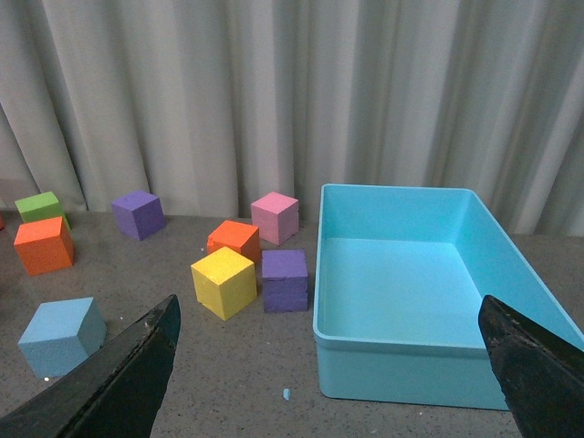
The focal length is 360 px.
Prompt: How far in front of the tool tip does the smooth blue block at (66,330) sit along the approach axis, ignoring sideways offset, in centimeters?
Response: 19.5cm

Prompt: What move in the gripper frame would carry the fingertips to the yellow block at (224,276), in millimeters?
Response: left by 94mm, down by 213mm, forward by 283mm

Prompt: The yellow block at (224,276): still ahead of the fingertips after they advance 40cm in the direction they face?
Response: no

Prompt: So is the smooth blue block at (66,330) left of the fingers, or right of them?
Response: left

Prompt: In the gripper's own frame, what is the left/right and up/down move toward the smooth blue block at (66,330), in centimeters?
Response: left by 24.8cm, down by 21.9cm

